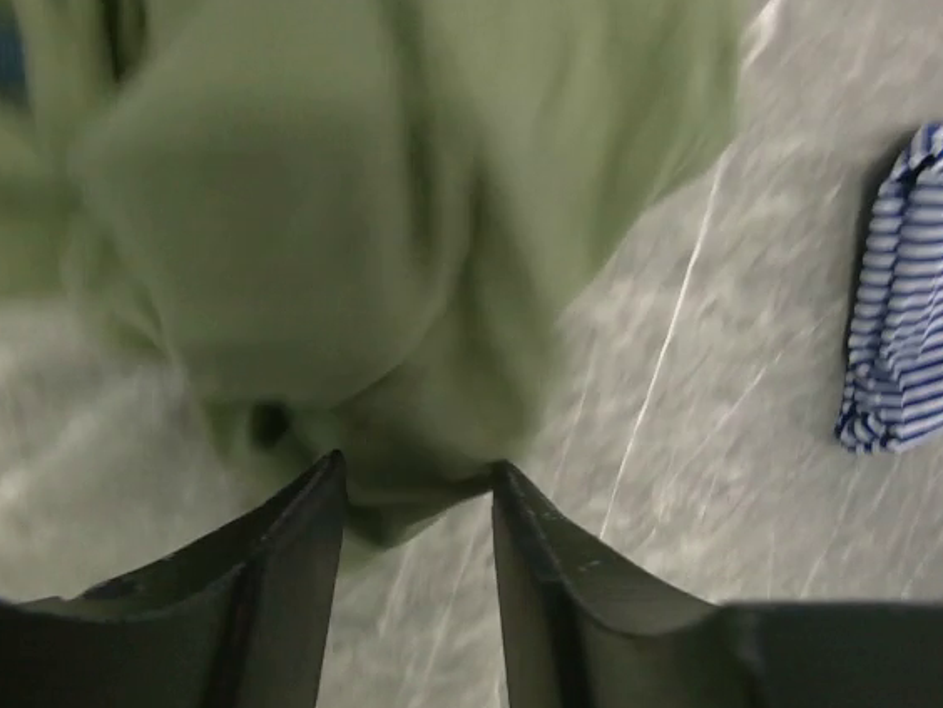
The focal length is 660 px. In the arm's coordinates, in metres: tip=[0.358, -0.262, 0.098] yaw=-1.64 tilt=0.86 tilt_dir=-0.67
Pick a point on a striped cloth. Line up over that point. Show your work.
Striped cloth: at (912, 387)
Spot straight below the gripper: (404, 466)
Gap right in the image ≈ 0.366 m
Gap up in the image ≈ -0.023 m (measured in the arm's xy plane; from this camera angle, the point appears above the landing spot)
Image right, in the arm's axes = (cos(yaw), sin(yaw)) = (cos(-1.64), sin(-1.64)) = (-0.069, -0.998)
Image up, in the arm's axes = (-sin(yaw), cos(yaw)) = (0.998, -0.069)
Move = gap right × image right + gap up × image up = 0.366 × (-0.069, -0.998) + (-0.023) × (0.998, -0.069) = (-0.048, -0.364) m
New position = tip + move = (0.358, -0.262) + (-0.048, -0.364) = (0.310, -0.626) m
Distance to move = √((-0.048)² + (-0.364)²) = 0.367 m
Already lined up (within 0.02 m)? 0.367 ≥ 0.02, so no
